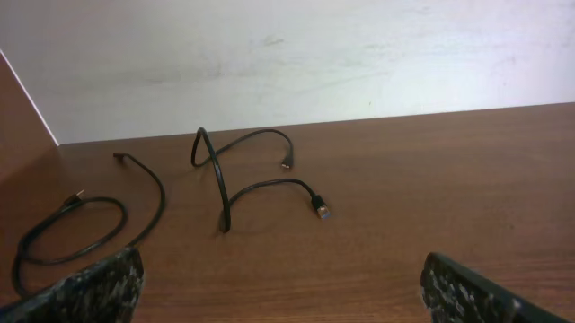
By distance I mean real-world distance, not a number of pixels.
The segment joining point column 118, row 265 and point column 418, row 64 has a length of 605 mm.
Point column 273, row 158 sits 507 mm from the camera.
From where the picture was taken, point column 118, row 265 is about 80 mm away.
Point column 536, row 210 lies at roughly 340 mm from the camera.
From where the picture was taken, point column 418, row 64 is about 560 mm away.
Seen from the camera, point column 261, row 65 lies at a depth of 567 mm.
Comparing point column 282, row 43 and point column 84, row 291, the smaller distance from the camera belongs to point column 84, row 291.
